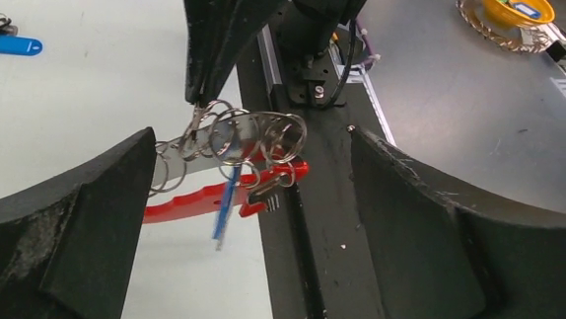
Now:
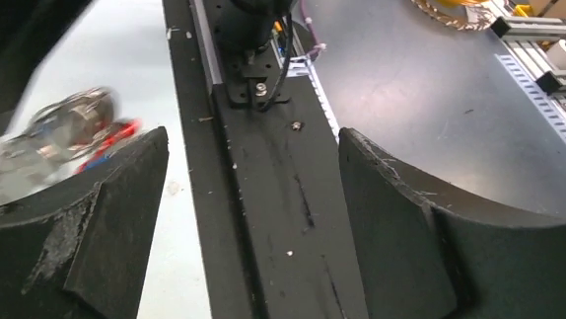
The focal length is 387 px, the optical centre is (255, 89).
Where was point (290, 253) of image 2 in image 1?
[343, 246]
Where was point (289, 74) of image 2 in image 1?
[347, 80]
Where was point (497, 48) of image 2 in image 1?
[553, 72]
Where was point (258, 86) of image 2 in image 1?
[317, 88]
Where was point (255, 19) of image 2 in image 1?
[318, 26]
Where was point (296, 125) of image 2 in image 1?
[351, 128]
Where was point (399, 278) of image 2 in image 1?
on the gripper
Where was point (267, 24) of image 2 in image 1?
[327, 32]
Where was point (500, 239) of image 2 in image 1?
on the gripper
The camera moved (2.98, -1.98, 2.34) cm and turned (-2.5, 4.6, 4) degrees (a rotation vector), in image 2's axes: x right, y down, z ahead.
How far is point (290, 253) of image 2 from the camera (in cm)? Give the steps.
Same point in image 1: (343, 246)
Lens distortion: small
Without the rotation = (343, 246) rotated by (2.5, -4.6, -4) degrees = (319, 219)
Shift in y = 219 - 253 = -34 px
Pixels from centre = 219 - 89 = 130 px
Depth = (focal length * move down - pixels from centre * move ahead) / shift = (387 * (-1.98) - 130 * 2.34) / (-34) = (-766.26 - 304.2) / (-34) = -1070.46 / (-34) = 31.5 cm
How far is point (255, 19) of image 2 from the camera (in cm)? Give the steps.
Same point in image 1: (318, 26)
Lens distortion: small
Without the rotation = (318, 26) rotated by (2.5, -4.6, -4) degrees = (282, 6)
Shift in x = 282 - 255 = 27 px
Pixels from centre = 282 - 255 = 27 px
Depth = (focal length * move right - pixels from centre * move ahead) / shift = (387 * 2.98 - 27 * 2.34) / 27 = (1153.26 - 63.18) / 27 = 1090.08 / 27 = 40.4 cm
